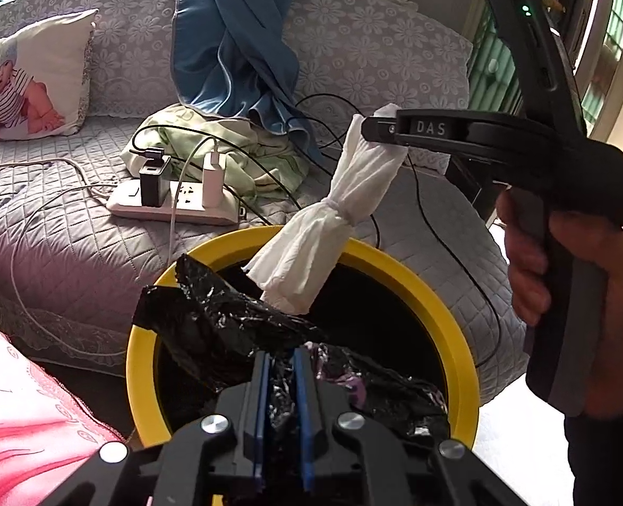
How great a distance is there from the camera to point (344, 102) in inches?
31.38

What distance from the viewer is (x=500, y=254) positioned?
0.628 meters

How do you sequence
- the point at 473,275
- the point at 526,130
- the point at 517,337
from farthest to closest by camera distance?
the point at 473,275 > the point at 517,337 > the point at 526,130

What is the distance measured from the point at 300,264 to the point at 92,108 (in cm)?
93.0

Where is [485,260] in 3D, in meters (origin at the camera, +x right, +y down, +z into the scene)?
(0.344, 0.008, 0.581)

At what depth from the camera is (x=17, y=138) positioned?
1.866 ft

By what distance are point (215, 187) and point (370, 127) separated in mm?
272

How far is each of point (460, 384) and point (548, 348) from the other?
4.63 inches

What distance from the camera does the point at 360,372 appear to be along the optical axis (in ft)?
0.415

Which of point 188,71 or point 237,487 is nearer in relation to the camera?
point 237,487

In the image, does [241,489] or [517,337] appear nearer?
[241,489]

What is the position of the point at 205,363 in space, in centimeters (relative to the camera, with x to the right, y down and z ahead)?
(-4.4, 4.6, 12.7)

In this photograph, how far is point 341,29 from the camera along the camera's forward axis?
28.46 inches

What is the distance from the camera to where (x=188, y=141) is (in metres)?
0.500

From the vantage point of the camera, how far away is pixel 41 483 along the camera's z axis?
92 millimetres

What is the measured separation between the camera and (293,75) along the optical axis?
2.177ft

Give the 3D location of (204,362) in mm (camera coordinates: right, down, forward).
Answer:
(-45, 46, 127)

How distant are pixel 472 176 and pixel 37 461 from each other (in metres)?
1.267

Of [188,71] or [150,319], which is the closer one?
[150,319]

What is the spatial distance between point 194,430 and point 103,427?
23.5 cm

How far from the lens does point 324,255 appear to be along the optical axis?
0.214m

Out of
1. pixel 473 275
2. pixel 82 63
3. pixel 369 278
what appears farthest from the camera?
pixel 82 63

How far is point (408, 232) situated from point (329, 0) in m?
0.676
